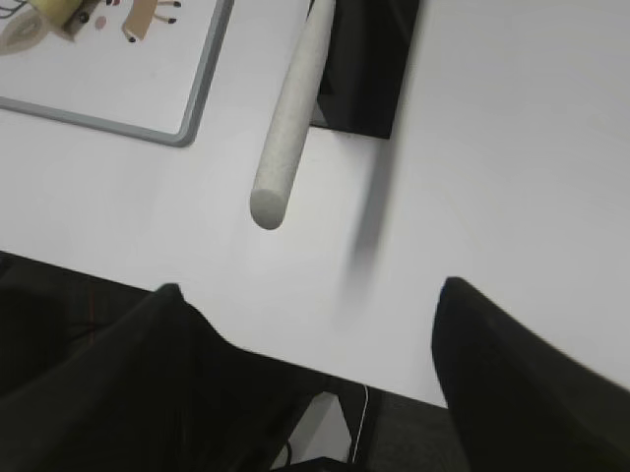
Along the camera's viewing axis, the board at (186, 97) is 16 inches out.
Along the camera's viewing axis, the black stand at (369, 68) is 15 inches out.
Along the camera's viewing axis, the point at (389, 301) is 14 inches out.
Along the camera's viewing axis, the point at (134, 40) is 17 inches out.
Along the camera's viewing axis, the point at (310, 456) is 30 inches out.
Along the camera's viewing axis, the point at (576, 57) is 14 inches out.
